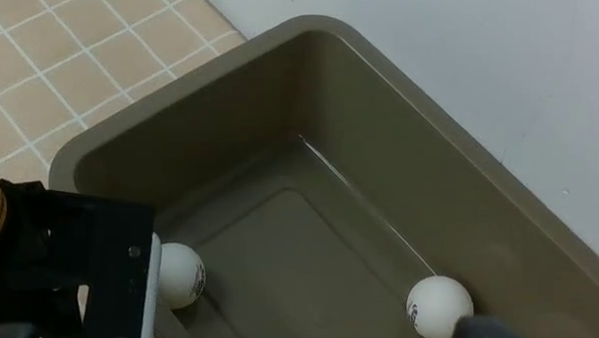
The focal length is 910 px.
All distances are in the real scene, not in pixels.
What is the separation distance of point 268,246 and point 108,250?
21.3 centimetres

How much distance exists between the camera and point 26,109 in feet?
2.064

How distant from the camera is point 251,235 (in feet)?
1.986

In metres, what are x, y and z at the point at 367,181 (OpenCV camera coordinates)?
(0.046, 0.009, 0.629)

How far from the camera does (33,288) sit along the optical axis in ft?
1.323

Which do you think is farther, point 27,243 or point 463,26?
point 463,26

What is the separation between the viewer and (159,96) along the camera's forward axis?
547 millimetres

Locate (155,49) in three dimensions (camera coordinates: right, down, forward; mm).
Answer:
(-109, -90, 679)

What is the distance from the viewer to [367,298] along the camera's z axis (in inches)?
23.52

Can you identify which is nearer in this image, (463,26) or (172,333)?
(172,333)

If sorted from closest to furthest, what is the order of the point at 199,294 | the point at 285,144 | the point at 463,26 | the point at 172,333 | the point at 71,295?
1. the point at 71,295
2. the point at 172,333
3. the point at 463,26
4. the point at 199,294
5. the point at 285,144

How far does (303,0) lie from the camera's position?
62.9 centimetres

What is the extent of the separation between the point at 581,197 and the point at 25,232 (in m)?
0.308

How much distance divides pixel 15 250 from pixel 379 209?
294mm

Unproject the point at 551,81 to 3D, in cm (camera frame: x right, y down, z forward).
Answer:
(13.4, -4.7, 50.1)

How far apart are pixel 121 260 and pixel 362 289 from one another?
23.6 cm

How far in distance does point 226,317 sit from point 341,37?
0.194m

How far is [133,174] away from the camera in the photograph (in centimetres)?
55.9

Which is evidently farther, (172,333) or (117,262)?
(172,333)

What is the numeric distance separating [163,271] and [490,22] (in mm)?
236

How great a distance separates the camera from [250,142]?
63.0 centimetres

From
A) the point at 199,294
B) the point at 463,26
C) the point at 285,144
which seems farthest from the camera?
the point at 285,144

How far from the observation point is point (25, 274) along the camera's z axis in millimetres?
400
